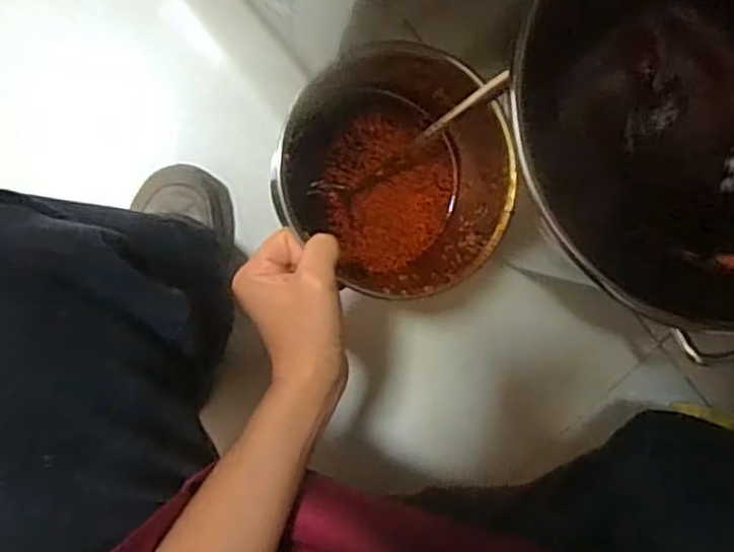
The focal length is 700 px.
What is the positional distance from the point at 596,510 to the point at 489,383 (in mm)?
201

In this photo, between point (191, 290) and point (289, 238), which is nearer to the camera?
point (289, 238)

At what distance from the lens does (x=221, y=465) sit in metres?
0.39

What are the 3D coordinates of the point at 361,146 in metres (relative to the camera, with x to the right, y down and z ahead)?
(-0.004, -0.098, 0.532)

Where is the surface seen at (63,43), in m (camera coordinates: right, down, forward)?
(-0.296, -0.227, 0.683)

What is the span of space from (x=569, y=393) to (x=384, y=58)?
1.525ft

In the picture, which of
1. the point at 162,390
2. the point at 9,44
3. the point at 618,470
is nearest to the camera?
the point at 162,390

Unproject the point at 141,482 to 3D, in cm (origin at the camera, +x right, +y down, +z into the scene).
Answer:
(-11.5, 10.6, 35.8)

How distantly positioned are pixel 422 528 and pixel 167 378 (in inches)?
8.40

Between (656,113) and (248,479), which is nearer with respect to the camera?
(248,479)

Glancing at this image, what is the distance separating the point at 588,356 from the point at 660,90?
0.925 ft

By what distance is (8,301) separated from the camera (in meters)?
0.28

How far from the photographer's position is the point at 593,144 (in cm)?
67.9

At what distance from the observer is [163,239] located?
484 millimetres

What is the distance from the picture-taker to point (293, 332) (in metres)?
0.41

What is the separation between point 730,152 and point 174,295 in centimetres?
54.9

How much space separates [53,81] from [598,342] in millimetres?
621

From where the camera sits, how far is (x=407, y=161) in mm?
529

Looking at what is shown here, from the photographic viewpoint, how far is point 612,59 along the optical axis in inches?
25.53

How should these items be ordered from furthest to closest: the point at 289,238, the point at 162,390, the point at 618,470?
1. the point at 618,470
2. the point at 289,238
3. the point at 162,390

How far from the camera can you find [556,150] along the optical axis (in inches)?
26.84

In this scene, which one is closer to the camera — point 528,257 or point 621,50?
point 621,50

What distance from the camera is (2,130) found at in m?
0.68
